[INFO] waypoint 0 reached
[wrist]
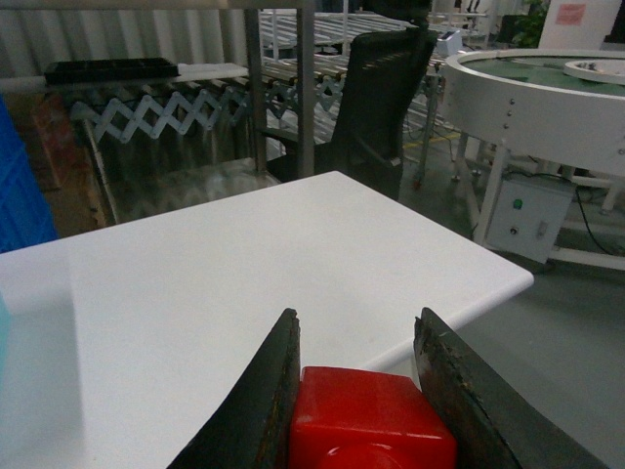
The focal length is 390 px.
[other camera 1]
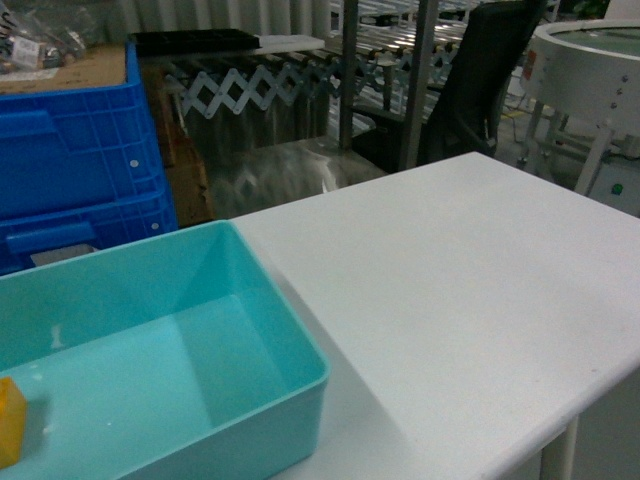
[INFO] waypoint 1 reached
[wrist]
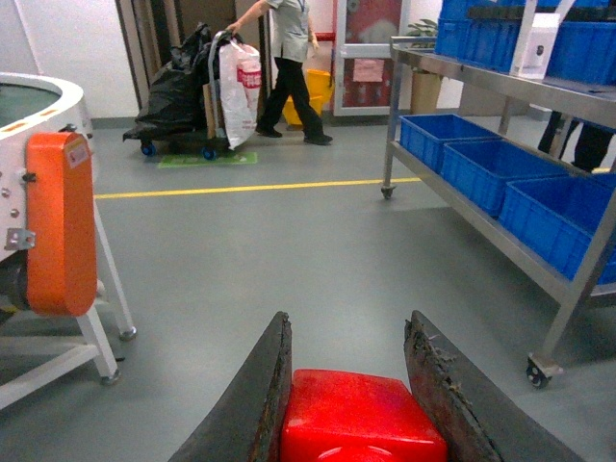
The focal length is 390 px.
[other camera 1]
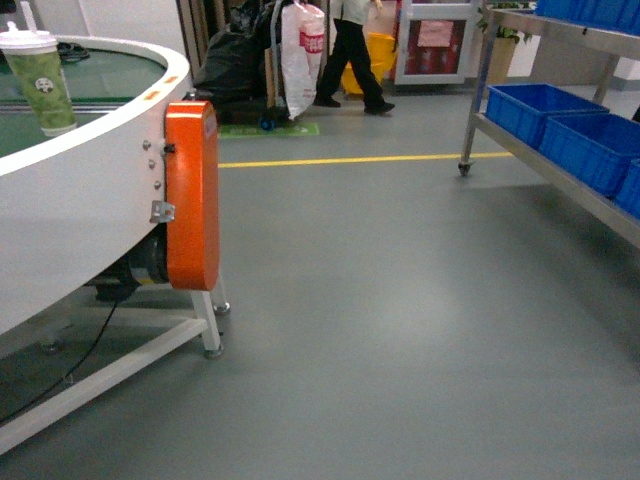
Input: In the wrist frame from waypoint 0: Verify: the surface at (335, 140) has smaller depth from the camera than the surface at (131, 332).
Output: No.
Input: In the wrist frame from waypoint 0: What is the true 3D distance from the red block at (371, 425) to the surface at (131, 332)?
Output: 0.464 meters.
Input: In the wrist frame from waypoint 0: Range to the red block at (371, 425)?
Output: 0.073 meters.
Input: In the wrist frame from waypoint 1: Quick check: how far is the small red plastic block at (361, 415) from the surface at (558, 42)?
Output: 1.685 meters.
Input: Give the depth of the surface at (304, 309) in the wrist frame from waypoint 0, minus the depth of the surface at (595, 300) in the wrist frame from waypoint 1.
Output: -0.601 meters.
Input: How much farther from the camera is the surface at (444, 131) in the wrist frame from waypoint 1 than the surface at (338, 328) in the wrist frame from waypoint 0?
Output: 1.787 meters.
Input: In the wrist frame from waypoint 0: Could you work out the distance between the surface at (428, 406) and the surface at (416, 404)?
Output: 0.003 meters.
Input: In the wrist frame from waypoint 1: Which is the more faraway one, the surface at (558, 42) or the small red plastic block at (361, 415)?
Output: The surface at (558, 42).
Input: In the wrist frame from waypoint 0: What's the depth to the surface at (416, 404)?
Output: 0.080 meters.
